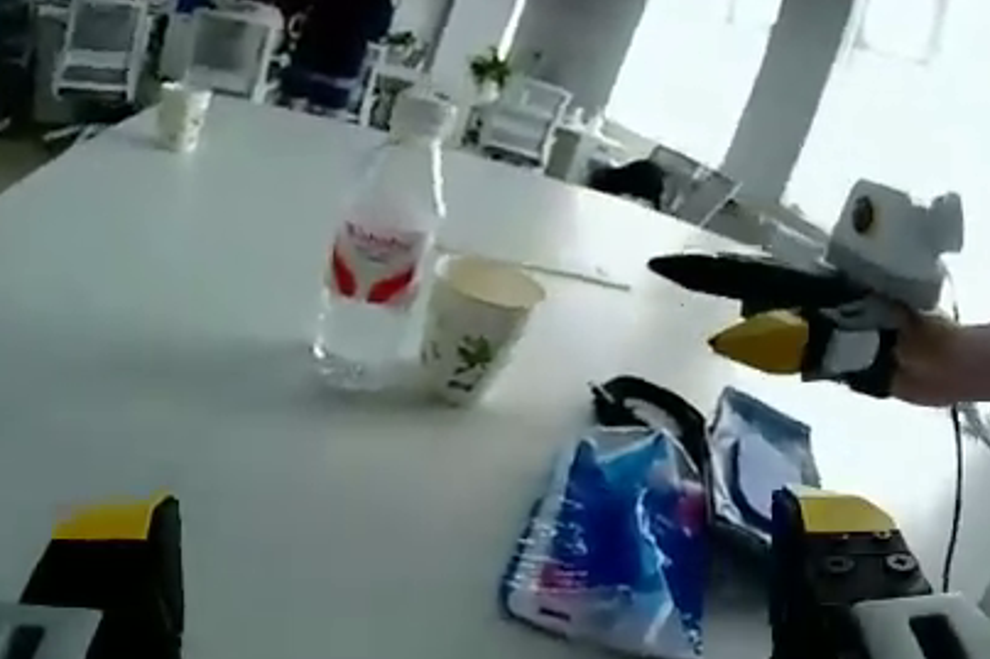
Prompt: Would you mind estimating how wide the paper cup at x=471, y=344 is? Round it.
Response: About 6 centimeters.

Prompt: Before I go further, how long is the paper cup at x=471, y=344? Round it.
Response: About 10 centimeters.

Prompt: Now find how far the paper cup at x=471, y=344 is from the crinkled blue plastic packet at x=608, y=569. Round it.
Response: About 15 centimeters.

